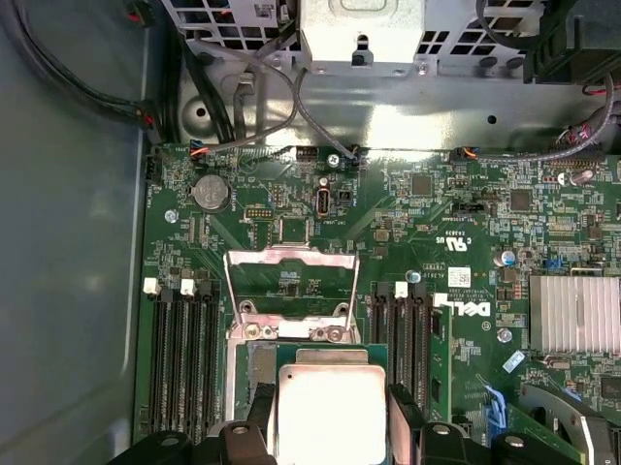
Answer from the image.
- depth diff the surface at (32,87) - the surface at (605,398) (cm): -8
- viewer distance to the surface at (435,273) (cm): 22
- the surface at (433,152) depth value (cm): 23
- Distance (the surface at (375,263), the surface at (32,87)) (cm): 18
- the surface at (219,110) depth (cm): 24
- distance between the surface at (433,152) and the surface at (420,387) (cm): 14
